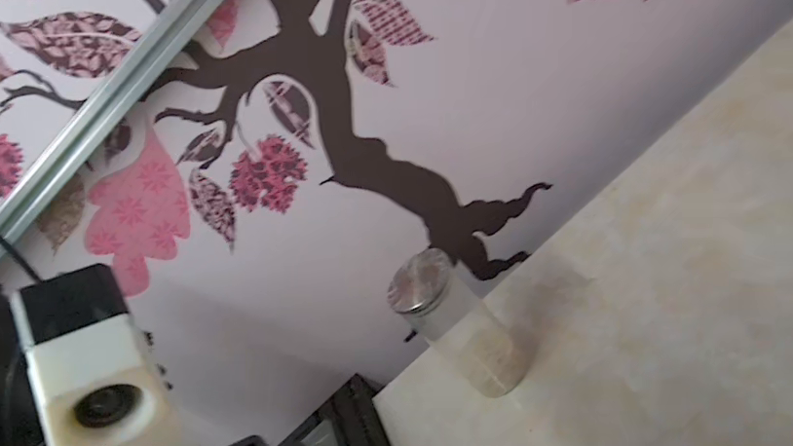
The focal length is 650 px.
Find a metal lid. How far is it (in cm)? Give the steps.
Location: (425, 274)
Opposite edges: (393, 309), (447, 256)
Apparent span = √((447 − 393)² + (309 − 256)²) = 76 px
Physical span ≈ 7.0 cm
Distance from the camera = focal length × physical span / apparent span = 650 × 7.0 / 76 = 59.9 cm
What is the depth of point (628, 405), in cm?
58.1
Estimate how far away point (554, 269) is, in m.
0.737
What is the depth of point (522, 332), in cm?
71.5
